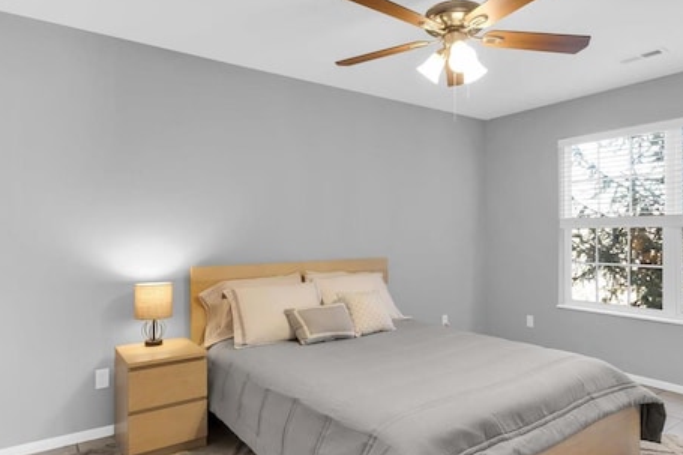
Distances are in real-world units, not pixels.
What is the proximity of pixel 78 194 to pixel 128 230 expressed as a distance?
1.18 feet

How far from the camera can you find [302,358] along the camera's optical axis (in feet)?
9.13

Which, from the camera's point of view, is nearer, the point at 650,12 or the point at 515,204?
the point at 650,12

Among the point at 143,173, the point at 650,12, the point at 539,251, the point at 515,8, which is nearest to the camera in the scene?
the point at 515,8

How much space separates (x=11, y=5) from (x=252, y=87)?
1523 mm

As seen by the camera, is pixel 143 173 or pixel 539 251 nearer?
pixel 143 173

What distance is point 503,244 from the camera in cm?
516

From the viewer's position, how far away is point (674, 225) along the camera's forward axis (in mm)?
3764

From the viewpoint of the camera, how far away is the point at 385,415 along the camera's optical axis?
6.29 feet

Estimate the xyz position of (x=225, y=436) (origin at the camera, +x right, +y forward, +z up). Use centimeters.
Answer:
(-72, 315, -132)

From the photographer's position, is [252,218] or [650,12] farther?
[252,218]

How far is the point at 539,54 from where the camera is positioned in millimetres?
3377

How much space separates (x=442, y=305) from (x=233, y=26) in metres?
3.28

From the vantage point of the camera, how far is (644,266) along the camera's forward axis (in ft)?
13.2

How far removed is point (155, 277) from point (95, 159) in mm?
851

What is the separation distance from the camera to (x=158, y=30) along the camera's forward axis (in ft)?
10.4

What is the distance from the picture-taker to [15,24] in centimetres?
303

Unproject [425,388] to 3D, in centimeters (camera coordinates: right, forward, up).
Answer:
(39, 219, -73)

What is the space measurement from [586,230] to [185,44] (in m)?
3.82

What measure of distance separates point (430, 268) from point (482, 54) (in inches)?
87.8

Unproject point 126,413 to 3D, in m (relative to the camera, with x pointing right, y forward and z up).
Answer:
(-1.18, 2.79, -1.03)

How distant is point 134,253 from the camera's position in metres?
3.35

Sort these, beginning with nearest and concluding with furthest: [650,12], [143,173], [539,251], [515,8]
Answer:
[515,8] < [650,12] < [143,173] < [539,251]
